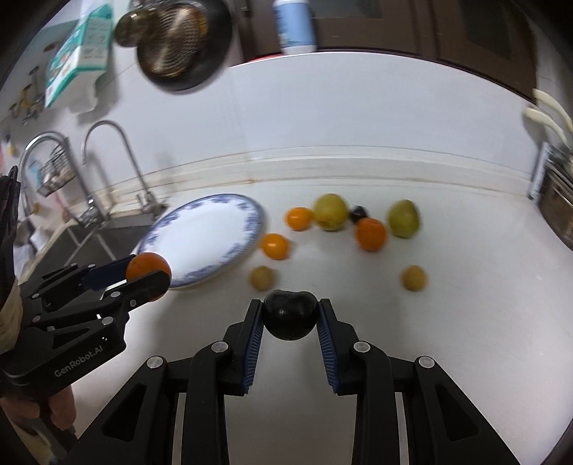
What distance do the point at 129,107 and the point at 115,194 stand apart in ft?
0.992

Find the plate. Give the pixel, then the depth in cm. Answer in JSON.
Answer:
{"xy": [204, 236], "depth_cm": 32.2}

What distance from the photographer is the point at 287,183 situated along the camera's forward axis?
420 mm

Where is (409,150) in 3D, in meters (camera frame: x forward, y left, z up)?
(0.348, -0.228, 0.185)

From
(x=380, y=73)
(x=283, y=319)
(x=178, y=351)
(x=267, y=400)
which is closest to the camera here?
(x=283, y=319)

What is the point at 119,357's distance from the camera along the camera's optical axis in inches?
7.07

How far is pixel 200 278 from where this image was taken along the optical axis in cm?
24.3

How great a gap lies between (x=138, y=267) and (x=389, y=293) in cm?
23.8

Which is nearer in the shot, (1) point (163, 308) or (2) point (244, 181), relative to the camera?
(1) point (163, 308)

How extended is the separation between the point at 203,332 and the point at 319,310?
0.151m

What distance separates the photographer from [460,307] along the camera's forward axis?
17.8cm

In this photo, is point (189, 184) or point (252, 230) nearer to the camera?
point (252, 230)

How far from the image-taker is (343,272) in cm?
24.1

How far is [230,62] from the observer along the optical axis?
28.7cm

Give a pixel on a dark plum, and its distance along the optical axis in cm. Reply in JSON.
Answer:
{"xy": [289, 314], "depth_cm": 10.6}

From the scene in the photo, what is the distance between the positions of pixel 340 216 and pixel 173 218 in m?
0.296

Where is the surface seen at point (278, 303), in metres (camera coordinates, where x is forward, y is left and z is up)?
(0.109, 0.006, -0.029)

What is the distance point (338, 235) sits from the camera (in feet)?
0.944

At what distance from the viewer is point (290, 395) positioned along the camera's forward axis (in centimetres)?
15.1
